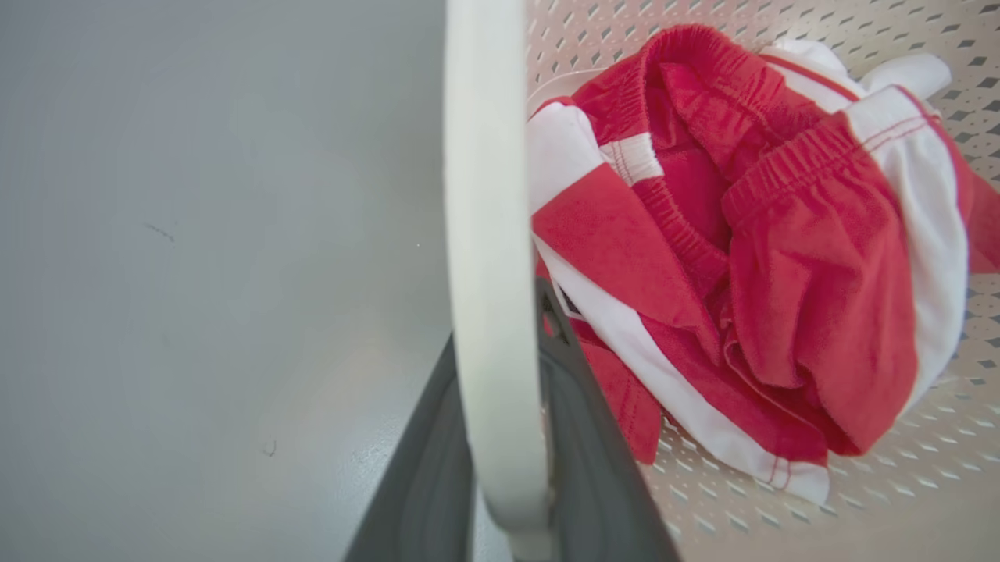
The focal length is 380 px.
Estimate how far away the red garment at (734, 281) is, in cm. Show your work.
True size ≈ 12.8 cm
Edge pixels: (687, 428), (796, 93)
Size in pixels = √((796 − 687)² + (428 − 93)²) = 352 px
Depth = focal length × true size / size in pixels = 380 × 12.8 / 352 = 13.8 cm
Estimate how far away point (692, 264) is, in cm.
13.8
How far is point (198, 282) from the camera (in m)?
0.194
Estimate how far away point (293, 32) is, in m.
0.196
